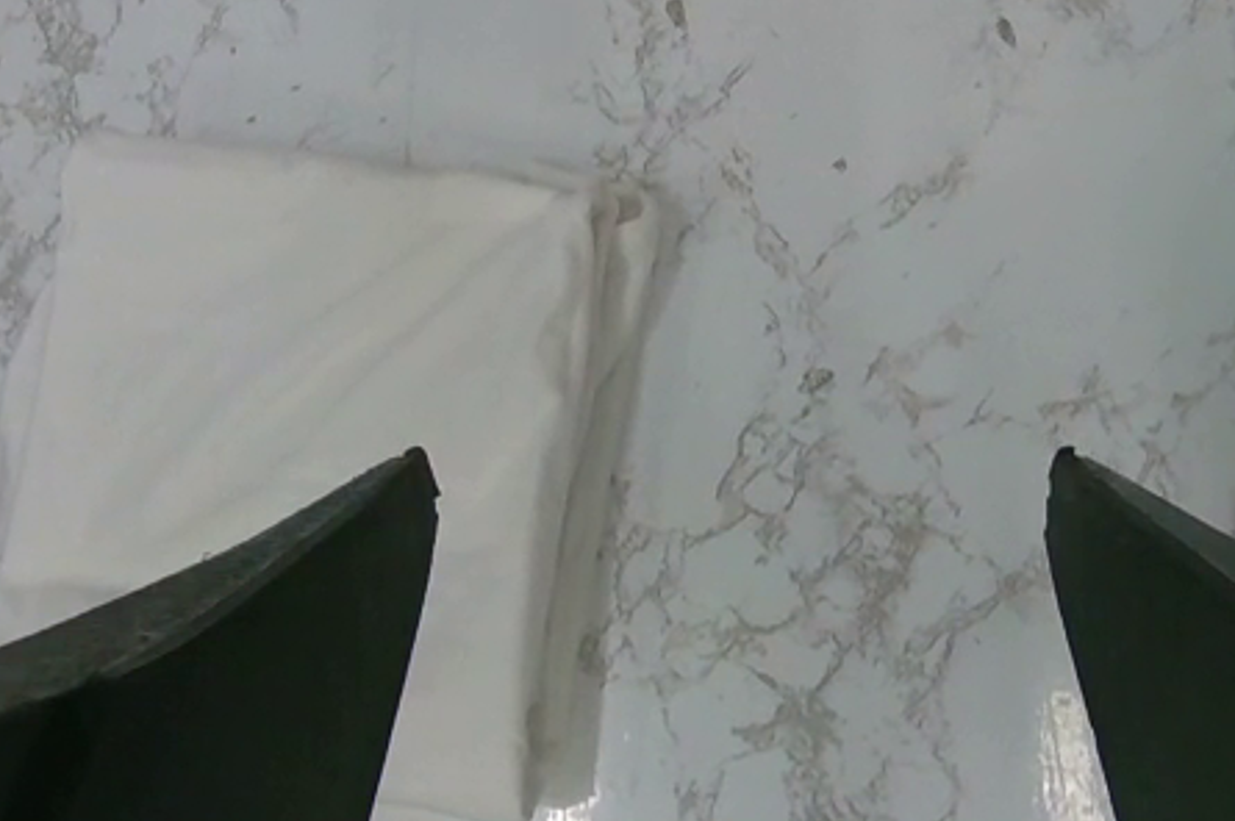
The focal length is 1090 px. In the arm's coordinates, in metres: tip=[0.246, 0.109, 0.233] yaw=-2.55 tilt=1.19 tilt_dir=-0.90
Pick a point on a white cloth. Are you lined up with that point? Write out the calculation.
White cloth: pixel (265, 323)
Going straight down, the gripper lands at: (873, 600)
Error right in the image: about -0.213 m
Error up in the image: about 0.099 m
Image right, in the arm's axes = (cos(yaw), sin(yaw)) = (cos(-2.55), sin(-2.55)) = (-0.830, -0.558)
Image up, in the arm's axes = (-sin(yaw), cos(yaw)) = (0.558, -0.830)
Move = error right * image right + error up * image up = -0.213 * (-0.830, -0.558) + 0.099 * (0.558, -0.830) = (0.232, 0.037) m
New position = tip + move = (0.246, 0.109) + (0.232, 0.037) = (0.478, 0.146) m
Length of the move = sqrt(0.232^2 + 0.037^2) = 0.235 m
Lined up (within 0.02 m)? 0.235 >= 0.02, so no
